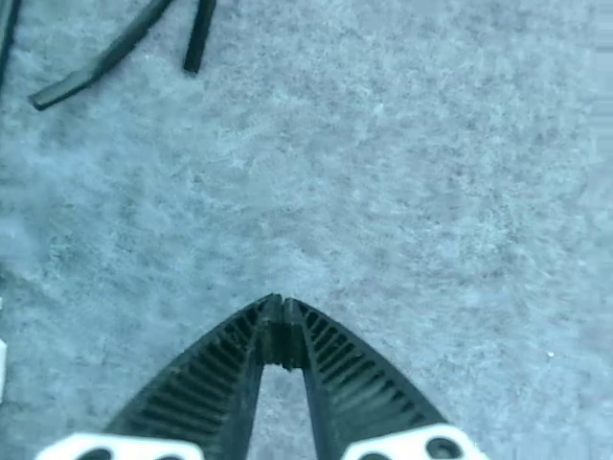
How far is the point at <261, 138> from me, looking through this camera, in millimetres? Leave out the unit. 145
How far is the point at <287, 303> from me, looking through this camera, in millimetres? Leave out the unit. 120
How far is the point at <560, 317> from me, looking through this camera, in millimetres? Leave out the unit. 151
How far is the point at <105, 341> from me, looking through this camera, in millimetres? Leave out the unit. 133
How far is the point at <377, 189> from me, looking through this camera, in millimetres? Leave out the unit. 148
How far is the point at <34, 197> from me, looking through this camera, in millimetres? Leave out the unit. 135
